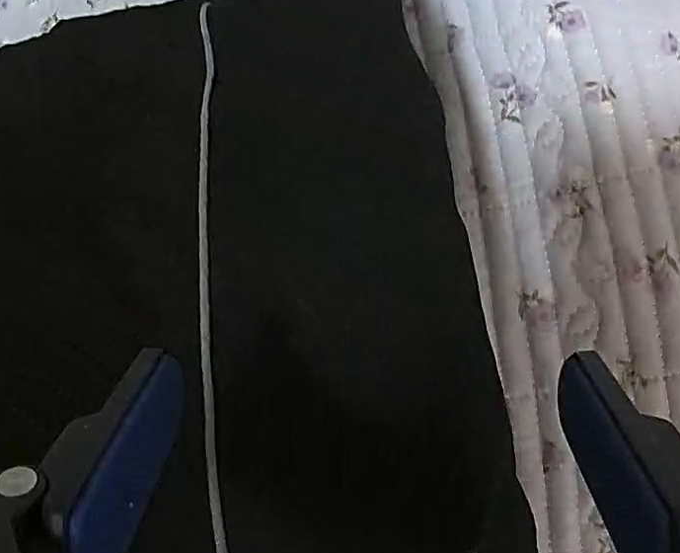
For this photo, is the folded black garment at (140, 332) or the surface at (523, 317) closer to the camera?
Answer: The folded black garment at (140, 332).
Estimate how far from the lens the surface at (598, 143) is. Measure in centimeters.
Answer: Around 20.6 cm.
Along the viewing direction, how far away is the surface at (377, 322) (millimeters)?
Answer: Around 171 mm.
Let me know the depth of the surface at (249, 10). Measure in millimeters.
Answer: Around 212 mm.
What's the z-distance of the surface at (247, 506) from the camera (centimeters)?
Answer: Around 15.7 cm.
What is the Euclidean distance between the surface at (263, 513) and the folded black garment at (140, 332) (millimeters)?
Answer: Around 65 mm.
